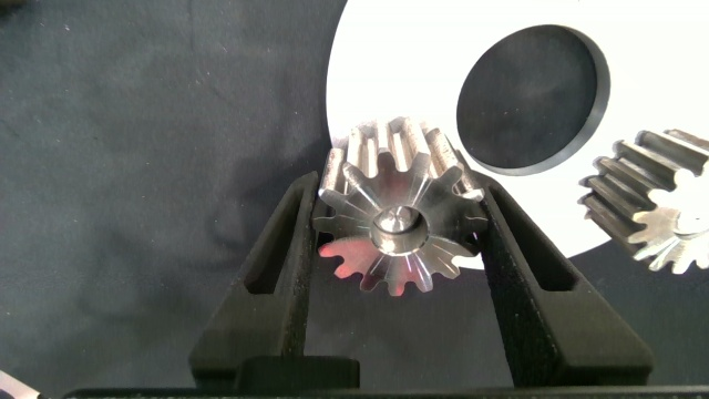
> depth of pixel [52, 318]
17.8 cm
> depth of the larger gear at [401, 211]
10.9 cm
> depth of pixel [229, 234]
15.3 cm
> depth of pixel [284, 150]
13.4 cm
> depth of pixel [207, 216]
14.9 cm
